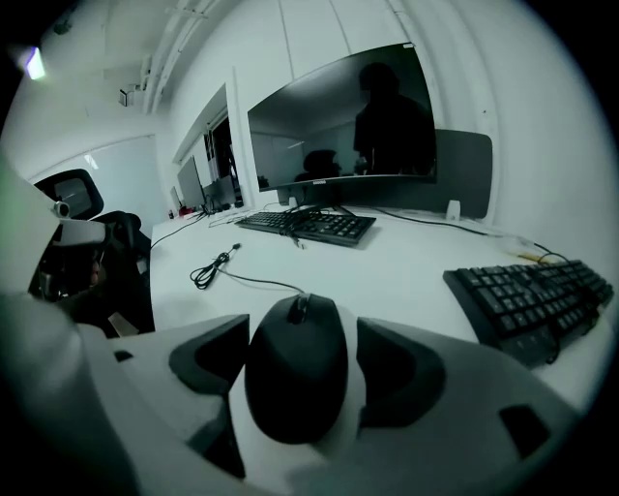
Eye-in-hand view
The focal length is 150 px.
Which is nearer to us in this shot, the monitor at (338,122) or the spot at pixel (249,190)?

Closer: the monitor at (338,122)

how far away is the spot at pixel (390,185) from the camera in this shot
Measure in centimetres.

Close to 41 cm.

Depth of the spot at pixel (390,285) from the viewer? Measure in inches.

About 6 in.

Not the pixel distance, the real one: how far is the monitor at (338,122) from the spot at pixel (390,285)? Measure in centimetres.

They're about 41 cm apart.

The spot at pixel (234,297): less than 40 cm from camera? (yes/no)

Yes

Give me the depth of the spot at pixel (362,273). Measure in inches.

It's about 7 in away.

